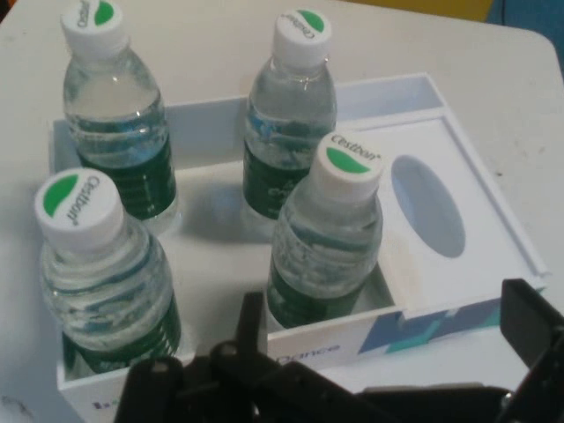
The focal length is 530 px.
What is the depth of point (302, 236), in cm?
26.8
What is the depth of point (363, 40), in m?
0.584
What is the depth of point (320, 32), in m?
0.286
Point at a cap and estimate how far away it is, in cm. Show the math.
Position in the image: (79, 209)
Opposite edges: (66, 171), (92, 250)
Size in the image = √((92 - 66)² + (250 - 171)²) = 83 px
True size ≈ 3.4 cm
Distance from the camera = focal length · true size / size in the image = 530 · 3.4 / 83 = 21.7 cm
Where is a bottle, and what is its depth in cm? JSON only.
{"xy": [107, 279], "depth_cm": 23.4}
